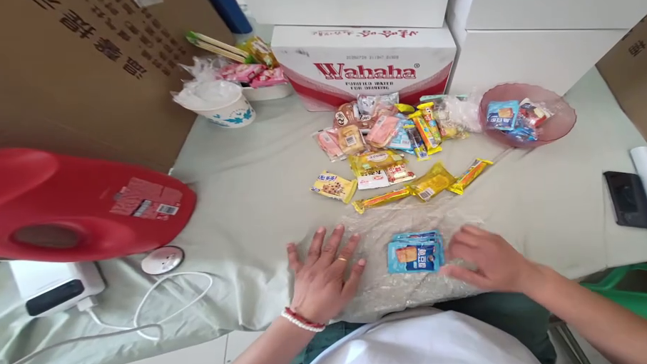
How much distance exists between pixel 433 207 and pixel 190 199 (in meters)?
0.45

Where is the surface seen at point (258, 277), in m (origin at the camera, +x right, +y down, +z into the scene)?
(-0.098, 0.210, 0.445)

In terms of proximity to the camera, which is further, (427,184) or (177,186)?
(177,186)

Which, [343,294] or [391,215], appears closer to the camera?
[343,294]

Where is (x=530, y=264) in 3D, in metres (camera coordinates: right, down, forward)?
(0.263, 0.149, 0.224)

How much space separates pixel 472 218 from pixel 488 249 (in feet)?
0.41

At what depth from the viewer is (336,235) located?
1.277 feet

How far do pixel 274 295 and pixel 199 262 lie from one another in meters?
0.15

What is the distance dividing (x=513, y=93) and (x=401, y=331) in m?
0.69

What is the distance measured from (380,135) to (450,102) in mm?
169

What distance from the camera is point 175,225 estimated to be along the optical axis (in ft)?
1.71

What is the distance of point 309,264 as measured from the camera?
378 mm

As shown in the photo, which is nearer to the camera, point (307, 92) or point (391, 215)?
point (391, 215)

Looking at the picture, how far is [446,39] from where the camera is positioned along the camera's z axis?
0.38 meters

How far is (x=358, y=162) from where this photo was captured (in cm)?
46.4

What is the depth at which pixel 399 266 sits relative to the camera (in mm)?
375

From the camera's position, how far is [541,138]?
1.314 ft

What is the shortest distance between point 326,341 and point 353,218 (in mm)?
265

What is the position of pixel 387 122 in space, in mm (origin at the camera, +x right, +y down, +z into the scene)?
(127, -165, 461)

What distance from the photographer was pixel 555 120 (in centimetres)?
38.9

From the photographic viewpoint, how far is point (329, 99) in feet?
1.81
